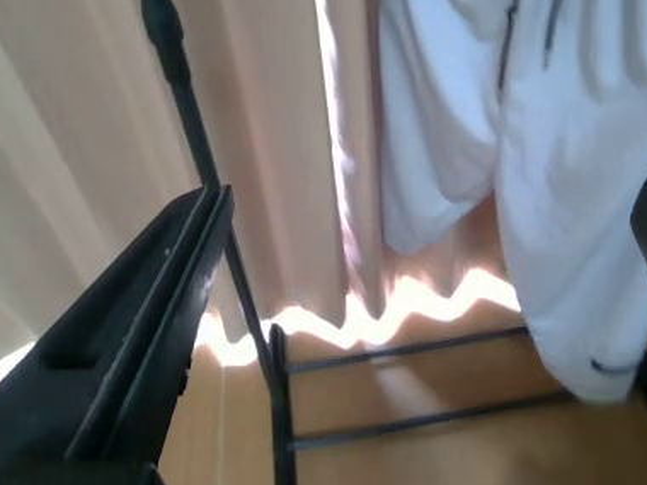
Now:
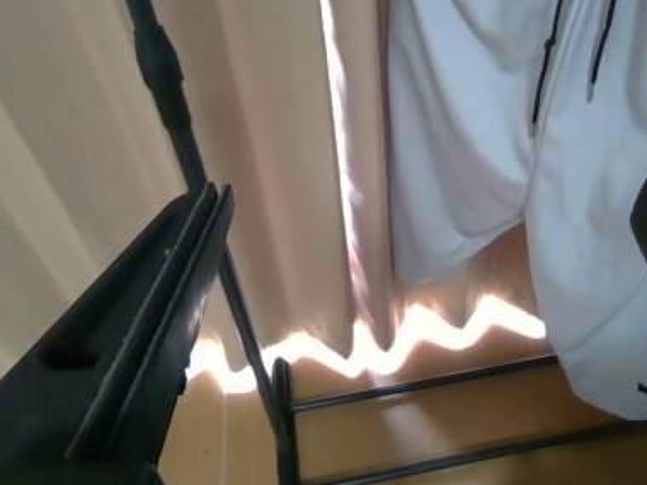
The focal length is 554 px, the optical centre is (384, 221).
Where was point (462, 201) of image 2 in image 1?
[443, 166]
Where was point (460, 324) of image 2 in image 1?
[447, 293]
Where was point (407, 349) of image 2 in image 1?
[398, 321]
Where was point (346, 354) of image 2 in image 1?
[339, 324]
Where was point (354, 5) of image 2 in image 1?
out of view
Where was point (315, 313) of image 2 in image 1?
[309, 287]
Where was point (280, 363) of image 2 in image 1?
[275, 329]
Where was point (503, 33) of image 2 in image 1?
[475, 2]
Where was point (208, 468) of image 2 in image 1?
[208, 422]
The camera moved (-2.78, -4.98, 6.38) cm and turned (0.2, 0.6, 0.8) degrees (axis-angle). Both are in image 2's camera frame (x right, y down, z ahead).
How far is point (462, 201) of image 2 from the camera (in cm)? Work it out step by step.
Same point in image 1: (443, 166)
Lens distortion: small
With the camera's turn undone = (443, 166) rotated by (-0.2, -0.6, -0.8) degrees = (436, 167)
Disparity in y = 167 − 201 = -34 px
Pixels from centre = 167 − 221 = -54 px
Depth = (focal length × move down − pixels from centre × move ahead) / disparity = (554 × (-4.98) − (-54) × 6.38) / (-34) = (-2758.92 − (-344.52)) / (-34) = -2414.4 / (-34) = 71.0 cm
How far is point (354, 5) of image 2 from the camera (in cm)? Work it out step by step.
Same point in image 1: out of view, so can't triangulate
Estimated depth ≈ 57.2 cm
